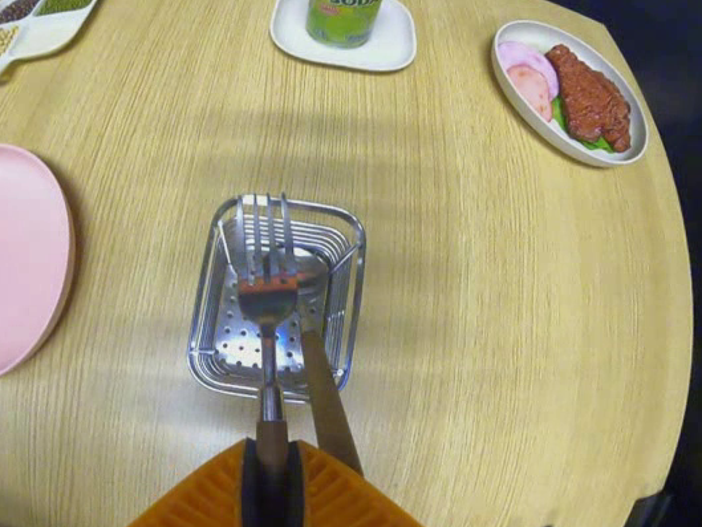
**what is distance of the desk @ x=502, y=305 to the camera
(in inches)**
12.7 inches

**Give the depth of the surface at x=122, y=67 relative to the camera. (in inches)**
12.8 inches

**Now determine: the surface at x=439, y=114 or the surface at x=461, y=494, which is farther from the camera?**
the surface at x=439, y=114

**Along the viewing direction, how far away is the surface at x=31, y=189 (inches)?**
10.5 inches

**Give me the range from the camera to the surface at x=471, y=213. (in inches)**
13.4 inches

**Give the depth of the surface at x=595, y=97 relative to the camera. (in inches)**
14.3 inches

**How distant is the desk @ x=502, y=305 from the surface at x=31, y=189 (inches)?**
15.0 inches

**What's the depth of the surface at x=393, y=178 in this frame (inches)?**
13.2 inches

